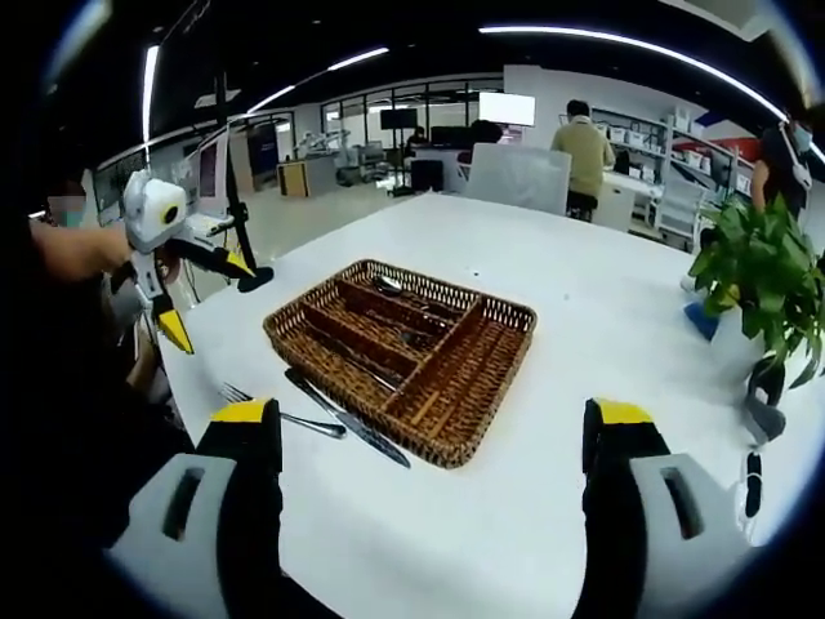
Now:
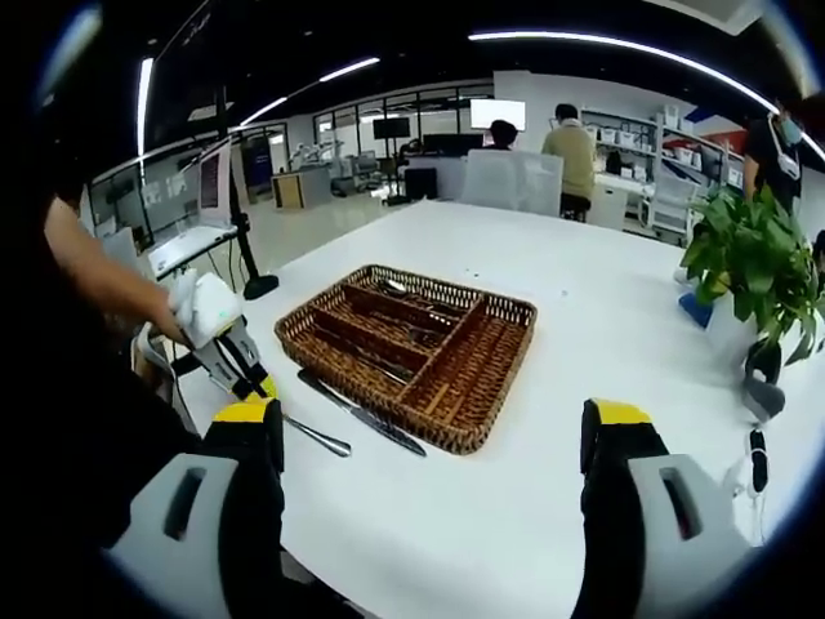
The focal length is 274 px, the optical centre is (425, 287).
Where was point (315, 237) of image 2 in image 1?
[318, 227]
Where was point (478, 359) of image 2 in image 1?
[472, 365]
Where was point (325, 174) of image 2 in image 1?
[331, 163]
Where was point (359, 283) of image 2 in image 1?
[353, 278]
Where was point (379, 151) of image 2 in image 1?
[386, 142]
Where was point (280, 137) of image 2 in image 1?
[287, 125]
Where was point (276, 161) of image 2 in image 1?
[282, 149]
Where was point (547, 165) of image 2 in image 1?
[554, 162]
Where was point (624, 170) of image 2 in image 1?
[632, 170]
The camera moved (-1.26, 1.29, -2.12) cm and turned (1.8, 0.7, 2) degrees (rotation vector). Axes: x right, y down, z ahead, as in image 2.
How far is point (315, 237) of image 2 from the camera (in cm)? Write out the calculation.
Same point in image 1: (318, 227)
Lens distortion: too large to triangulate
Depth by eye ≈ 322.6 cm
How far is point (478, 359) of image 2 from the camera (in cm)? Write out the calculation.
Same point in image 1: (472, 365)
Lens distortion: small
Corrected for the turn = (472, 365) rotated by (-1.8, -0.7, -2) degrees = (472, 373)
Parallax in y = 373 - 359 = 14 px
Pixels from centre = 373 - 287 = 86 px
Depth = (focal length × move down - pixels from centre × move ahead) / parallax = (274 × 1.29 - 86 × (-2.12)) / 14 = (353.46 - (-182.32)) / 14 = 535.78 / 14 = 38.3 cm
